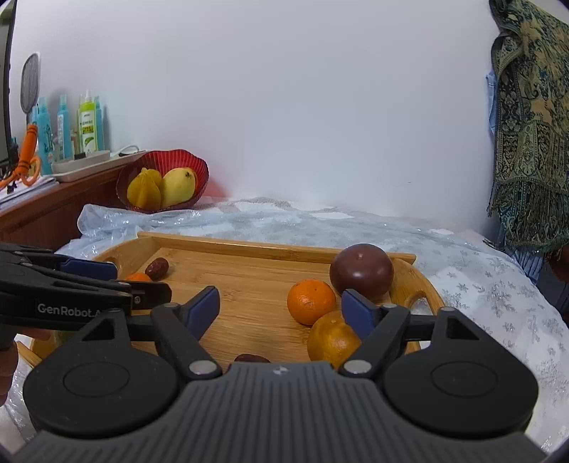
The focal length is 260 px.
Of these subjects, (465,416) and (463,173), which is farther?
(463,173)

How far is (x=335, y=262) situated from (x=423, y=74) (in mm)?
509

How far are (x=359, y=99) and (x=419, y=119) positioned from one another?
145 millimetres

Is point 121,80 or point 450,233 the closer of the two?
point 450,233

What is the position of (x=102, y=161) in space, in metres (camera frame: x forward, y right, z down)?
(0.498, -0.417, -0.152)

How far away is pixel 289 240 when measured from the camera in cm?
39.5

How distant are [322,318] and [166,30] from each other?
78.3cm

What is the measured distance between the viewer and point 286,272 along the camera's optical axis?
29.2 centimetres

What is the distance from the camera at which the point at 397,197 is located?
1.923 feet

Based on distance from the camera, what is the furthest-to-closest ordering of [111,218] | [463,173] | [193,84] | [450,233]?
[193,84]
[463,173]
[450,233]
[111,218]

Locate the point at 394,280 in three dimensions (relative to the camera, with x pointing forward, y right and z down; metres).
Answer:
(0.262, 0.120, 0.057)

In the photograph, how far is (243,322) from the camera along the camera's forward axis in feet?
0.726

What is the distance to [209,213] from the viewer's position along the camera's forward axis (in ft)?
1.522

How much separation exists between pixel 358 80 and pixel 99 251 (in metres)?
0.603

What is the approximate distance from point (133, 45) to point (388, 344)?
890 millimetres

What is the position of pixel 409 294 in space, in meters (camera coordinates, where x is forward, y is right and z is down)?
(0.227, 0.122, 0.064)

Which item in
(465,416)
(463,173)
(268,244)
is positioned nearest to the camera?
(465,416)

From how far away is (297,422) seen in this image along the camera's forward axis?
0.040 meters

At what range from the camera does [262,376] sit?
54 millimetres

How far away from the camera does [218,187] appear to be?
26.68 inches

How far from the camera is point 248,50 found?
524 millimetres

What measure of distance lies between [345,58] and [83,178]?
62.8cm

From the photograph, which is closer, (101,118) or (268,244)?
(268,244)
